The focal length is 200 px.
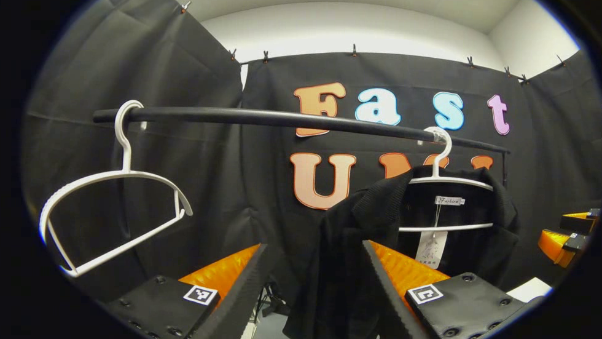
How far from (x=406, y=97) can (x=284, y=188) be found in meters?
0.842

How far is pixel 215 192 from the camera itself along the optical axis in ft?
2.776

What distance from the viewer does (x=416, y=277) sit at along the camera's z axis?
0.082 metres

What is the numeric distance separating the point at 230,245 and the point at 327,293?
68.0cm

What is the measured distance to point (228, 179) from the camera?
933 mm

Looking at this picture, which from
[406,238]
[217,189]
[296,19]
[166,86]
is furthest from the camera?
[296,19]

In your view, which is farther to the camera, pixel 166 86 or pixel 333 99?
pixel 333 99

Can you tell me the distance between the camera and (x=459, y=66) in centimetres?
78.5

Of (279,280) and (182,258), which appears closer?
(182,258)

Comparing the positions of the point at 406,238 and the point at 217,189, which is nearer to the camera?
the point at 406,238

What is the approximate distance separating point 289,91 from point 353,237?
984mm

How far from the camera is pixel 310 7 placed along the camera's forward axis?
119.5 centimetres

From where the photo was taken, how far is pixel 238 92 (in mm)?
1090

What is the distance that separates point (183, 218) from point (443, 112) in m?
1.314

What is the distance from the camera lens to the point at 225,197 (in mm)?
903

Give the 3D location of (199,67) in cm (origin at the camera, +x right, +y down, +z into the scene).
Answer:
(-49.0, -52.4, 71.2)

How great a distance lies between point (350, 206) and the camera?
32.5 cm

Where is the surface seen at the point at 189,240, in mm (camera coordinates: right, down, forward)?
(-440, 325, 637)

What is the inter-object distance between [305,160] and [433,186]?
70.1 centimetres

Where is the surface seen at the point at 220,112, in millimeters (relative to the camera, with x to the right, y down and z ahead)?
(-87, -67, 190)

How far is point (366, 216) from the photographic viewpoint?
292 millimetres

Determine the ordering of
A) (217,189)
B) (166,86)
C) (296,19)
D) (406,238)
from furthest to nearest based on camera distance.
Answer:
(296,19), (217,189), (166,86), (406,238)

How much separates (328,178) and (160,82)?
0.849 meters
